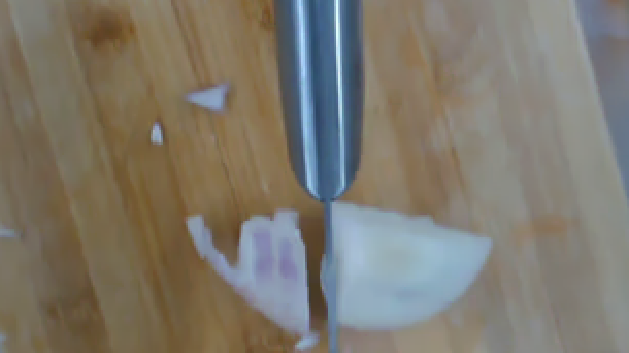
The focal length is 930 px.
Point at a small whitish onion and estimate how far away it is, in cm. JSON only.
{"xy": [411, 261], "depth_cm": 33.7}
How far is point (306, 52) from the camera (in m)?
0.158
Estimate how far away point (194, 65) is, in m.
0.339
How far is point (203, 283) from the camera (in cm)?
34.4
